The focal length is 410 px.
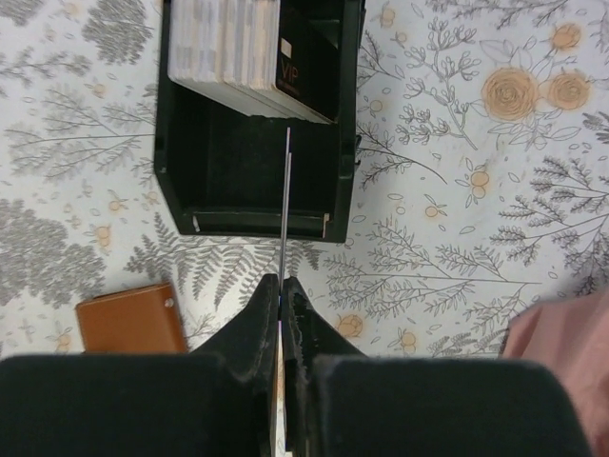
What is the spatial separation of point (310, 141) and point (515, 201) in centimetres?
15.8

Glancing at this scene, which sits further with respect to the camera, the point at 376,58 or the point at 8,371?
the point at 376,58

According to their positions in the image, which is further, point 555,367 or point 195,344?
point 195,344

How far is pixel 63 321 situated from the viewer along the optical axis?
1.083ft

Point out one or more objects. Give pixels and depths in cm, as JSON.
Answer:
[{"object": "credit cards", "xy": [232, 48], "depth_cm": 24.0}, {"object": "black box", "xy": [258, 225], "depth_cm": 28.6}, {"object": "card holder", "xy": [129, 324], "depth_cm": 31.2}]

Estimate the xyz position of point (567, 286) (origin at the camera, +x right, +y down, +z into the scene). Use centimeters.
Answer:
(19.2, 4.2, 30.8)

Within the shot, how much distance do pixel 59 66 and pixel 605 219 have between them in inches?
17.36

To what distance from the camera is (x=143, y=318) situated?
12.23 inches

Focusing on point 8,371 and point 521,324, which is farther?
point 521,324

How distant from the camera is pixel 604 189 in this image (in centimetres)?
30.6

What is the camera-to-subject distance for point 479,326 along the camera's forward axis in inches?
12.25

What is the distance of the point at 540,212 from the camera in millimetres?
309

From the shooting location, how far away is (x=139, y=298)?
310 millimetres

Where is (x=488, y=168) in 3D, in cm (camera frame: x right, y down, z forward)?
(13.6, -4.4, 31.1)

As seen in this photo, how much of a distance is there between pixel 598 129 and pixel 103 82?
0.380 meters

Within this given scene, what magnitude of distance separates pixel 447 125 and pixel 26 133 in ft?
1.118

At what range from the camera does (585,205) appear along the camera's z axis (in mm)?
307

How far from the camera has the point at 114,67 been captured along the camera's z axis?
1.075ft
